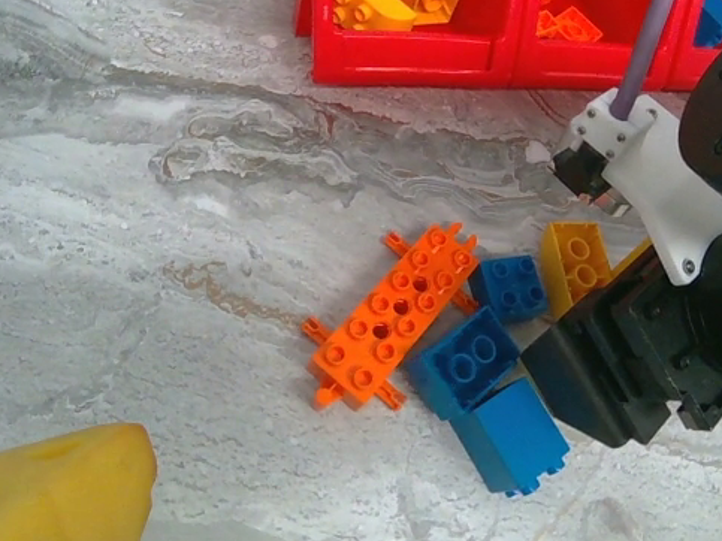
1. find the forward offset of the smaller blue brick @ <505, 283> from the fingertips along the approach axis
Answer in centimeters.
19.5 cm more.
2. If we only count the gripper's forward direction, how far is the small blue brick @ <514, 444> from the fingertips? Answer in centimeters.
Roughly 12.4 cm ahead of the tips.
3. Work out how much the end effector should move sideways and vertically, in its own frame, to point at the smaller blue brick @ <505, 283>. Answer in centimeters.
Move the gripper 3.3 cm to the right and 8.1 cm down.
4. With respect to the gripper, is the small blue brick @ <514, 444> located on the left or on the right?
Right, judging by the image.
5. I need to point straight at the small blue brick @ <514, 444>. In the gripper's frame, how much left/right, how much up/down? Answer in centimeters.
The in-plane displacement from the gripper axis to the small blue brick @ <514, 444> amounts to 3.3 cm to the right and 12.2 cm down.
